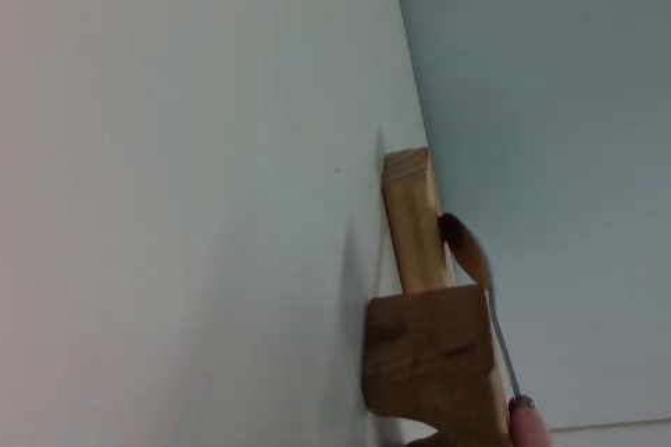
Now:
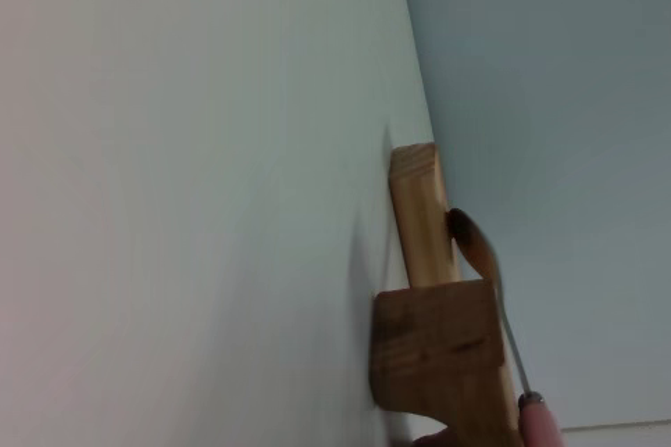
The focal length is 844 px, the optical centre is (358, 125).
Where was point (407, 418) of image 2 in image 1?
[400, 423]
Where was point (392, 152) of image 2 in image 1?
[385, 157]
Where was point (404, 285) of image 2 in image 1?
[397, 290]
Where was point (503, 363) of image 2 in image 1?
[494, 367]
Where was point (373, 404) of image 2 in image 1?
[365, 409]
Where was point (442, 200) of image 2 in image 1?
[434, 205]
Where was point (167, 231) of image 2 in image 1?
[156, 244]
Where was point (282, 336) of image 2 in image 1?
[273, 345]
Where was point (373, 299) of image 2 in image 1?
[365, 304]
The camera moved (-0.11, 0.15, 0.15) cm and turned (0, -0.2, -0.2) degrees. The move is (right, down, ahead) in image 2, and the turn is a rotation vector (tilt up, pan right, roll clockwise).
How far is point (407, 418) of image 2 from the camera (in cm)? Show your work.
Same point in image 1: (400, 423)
Lens distortion: small
Corrected for the turn = (400, 423) rotated by (0, 0.2, 0.2) degrees = (402, 423)
Shift in x = 402 − 407 = -5 px, too small to triangulate
Estimated depth ≈ 22.4 cm
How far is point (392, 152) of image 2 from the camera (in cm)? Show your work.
Same point in image 1: (385, 157)
Lens distortion: small
Corrected for the turn = (385, 157) rotated by (0, 0.2, 0.2) degrees = (388, 157)
Shift in y = 157 − 152 = 5 px, too small to triangulate
Estimated depth ≈ 28.9 cm
